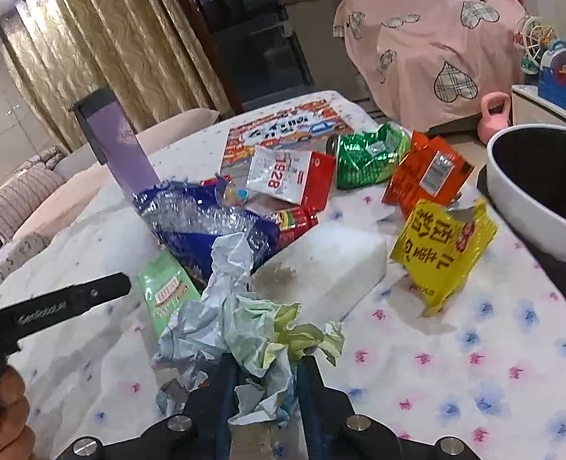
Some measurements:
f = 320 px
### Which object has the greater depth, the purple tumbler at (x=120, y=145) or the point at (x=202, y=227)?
The purple tumbler, I'd say.

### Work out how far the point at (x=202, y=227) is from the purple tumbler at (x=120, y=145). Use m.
Roughly 0.34 m.

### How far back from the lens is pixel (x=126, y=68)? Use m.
About 1.94 m from the camera.

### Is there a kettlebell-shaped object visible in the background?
Yes, a pink one.

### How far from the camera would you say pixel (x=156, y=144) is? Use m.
Approximately 1.57 m.

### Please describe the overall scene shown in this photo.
A collection of crumpled wrappers and packets in various colours lies on a pale surface with a spotted pattern, and black gripper parts are visible at the bottom and left edges. A purple container stands behind the items on the left, and part of a round container with a white exterior and dark interior appears on the right. Patterned curtains and a draped pink cloth can be seen in the background.

